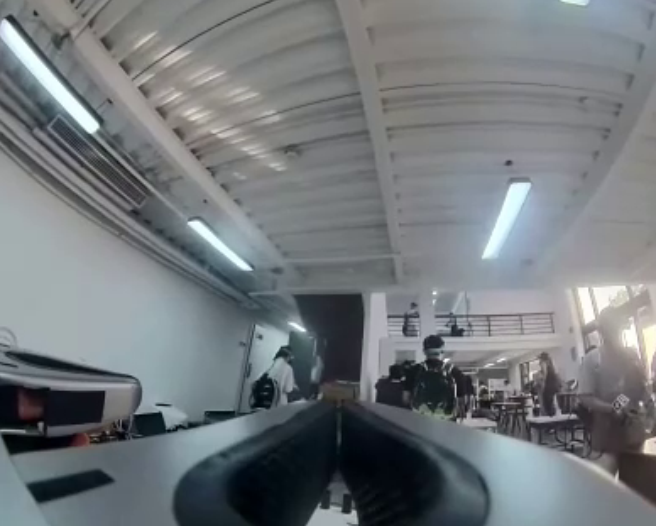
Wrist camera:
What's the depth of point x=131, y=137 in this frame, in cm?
191
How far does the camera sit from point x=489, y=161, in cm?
178
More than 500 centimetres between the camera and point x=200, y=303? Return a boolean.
False
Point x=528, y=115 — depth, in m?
1.35
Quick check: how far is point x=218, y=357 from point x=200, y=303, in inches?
42
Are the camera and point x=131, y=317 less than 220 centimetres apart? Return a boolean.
False
